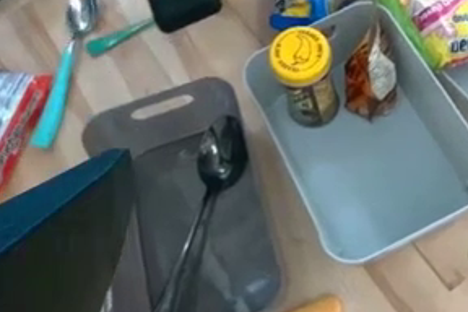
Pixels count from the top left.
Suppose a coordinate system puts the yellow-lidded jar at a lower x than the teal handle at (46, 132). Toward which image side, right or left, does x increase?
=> left
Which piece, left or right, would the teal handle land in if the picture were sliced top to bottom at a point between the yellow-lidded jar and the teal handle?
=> left
